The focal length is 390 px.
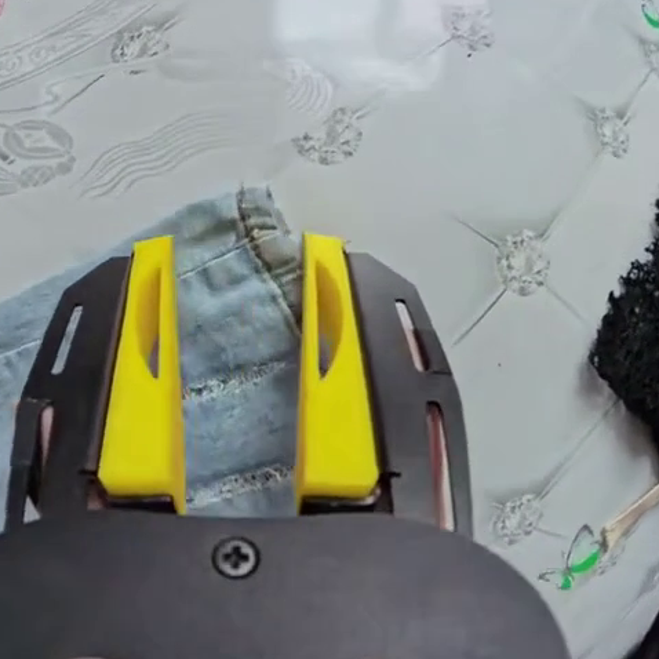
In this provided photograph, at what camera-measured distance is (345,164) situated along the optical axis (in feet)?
0.55

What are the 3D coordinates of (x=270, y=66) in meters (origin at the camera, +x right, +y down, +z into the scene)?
(-0.022, -0.125, 0.158)

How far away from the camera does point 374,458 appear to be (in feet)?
0.24

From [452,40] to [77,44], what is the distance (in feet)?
0.68

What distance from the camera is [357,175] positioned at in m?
0.17

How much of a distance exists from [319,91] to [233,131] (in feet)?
0.15

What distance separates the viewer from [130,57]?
146mm

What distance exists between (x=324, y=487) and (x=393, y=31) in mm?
207

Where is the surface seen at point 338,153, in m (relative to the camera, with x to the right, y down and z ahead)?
(0.007, -0.078, 0.166)

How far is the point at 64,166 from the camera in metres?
0.15

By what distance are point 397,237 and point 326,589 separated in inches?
5.81

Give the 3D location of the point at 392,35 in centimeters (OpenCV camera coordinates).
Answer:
(4.2, -14.7, 16.6)

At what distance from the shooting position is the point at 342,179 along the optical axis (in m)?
0.17

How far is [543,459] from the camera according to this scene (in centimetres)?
19.4

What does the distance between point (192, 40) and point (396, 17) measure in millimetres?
110

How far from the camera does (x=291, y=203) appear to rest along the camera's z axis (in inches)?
6.47

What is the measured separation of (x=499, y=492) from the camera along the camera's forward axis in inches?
7.51

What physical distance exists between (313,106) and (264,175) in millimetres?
42
